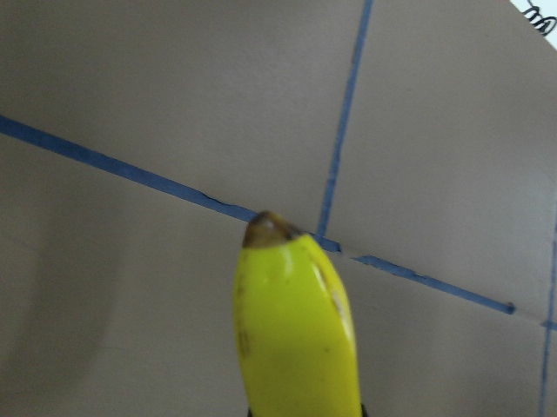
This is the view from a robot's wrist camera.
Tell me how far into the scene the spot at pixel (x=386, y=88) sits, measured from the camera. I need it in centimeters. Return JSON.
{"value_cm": 41.0}
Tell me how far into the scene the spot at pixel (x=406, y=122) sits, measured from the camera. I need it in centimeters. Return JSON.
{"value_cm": 42.2}
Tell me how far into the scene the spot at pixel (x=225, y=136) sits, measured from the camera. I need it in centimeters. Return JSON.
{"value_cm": 31.5}
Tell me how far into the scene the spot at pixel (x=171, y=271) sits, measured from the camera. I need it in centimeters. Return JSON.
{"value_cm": 28.9}
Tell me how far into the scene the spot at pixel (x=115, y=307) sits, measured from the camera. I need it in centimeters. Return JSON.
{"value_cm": 26.9}
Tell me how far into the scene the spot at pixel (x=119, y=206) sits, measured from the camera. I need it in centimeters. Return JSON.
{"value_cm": 27.3}
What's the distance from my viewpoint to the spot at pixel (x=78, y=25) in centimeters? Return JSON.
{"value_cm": 26.4}
